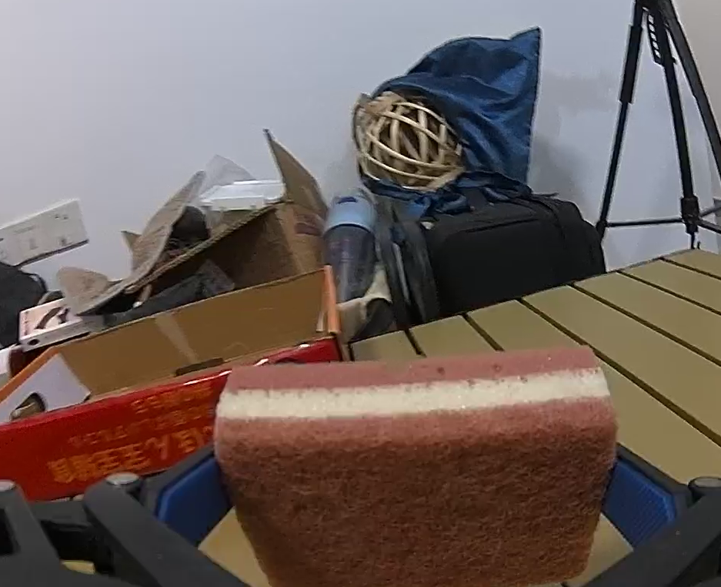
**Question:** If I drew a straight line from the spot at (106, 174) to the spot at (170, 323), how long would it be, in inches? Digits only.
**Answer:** 25.2

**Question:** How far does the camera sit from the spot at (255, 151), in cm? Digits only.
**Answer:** 109.1

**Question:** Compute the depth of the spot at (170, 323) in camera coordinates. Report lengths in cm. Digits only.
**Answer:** 58.7

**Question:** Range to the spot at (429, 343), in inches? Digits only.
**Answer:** 20.2

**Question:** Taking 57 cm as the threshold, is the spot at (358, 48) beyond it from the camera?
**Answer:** yes

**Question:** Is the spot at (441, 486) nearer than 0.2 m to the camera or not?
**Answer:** yes

